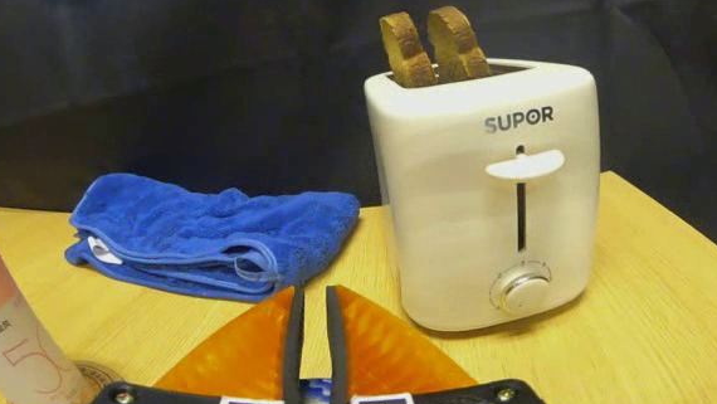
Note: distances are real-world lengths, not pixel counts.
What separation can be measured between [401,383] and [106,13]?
0.490 m

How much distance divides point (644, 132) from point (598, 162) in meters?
0.279

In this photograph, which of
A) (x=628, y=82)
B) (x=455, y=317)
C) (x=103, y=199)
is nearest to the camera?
(x=455, y=317)

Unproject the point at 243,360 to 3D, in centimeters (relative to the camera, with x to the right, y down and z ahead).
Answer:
(-3.0, 5.2, 10.2)

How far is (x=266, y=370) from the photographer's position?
0.323ft

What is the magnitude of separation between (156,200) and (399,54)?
343 mm

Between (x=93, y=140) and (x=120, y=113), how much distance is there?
0.066 metres

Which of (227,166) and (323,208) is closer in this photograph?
(323,208)

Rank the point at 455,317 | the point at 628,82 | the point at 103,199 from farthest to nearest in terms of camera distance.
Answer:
1. the point at 103,199
2. the point at 628,82
3. the point at 455,317

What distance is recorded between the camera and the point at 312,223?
35.5 cm

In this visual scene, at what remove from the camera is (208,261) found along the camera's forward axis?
30.3 cm

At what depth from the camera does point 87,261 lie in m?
0.356

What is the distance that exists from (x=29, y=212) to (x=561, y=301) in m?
0.730

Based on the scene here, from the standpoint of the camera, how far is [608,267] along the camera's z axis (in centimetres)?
25.5

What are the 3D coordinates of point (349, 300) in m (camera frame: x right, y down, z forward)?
(-0.003, 0.041, 0.145)

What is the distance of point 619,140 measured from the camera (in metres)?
0.394

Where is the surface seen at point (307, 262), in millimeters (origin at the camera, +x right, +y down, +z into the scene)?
(-37, 52, 298)

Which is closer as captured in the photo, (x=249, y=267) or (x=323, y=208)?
(x=249, y=267)

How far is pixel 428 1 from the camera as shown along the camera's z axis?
35.3 centimetres

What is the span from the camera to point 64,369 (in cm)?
16.0

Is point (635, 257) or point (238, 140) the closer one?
point (635, 257)

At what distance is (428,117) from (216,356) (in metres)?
0.135

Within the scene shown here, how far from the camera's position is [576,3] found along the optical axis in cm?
34.1
